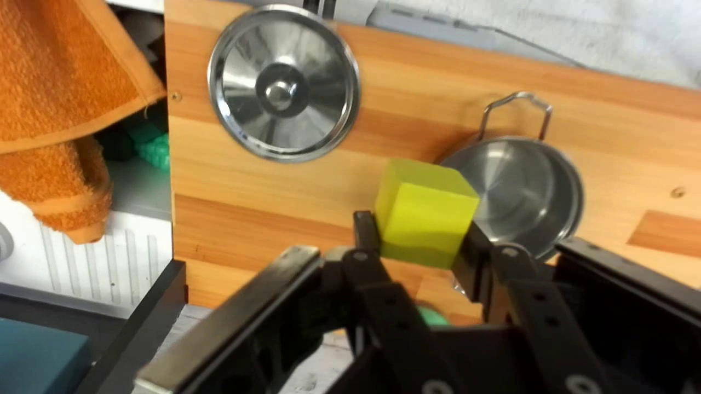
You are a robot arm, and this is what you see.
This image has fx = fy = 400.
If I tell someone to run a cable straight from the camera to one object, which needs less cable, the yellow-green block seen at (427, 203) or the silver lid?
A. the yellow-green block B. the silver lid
A

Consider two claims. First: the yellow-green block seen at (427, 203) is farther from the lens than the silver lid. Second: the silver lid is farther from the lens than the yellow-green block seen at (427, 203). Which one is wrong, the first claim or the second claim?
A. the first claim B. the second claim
A

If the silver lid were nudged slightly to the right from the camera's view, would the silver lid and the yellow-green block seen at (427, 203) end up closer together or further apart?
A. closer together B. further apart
A

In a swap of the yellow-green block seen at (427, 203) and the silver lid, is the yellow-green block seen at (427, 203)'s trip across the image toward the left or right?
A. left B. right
A

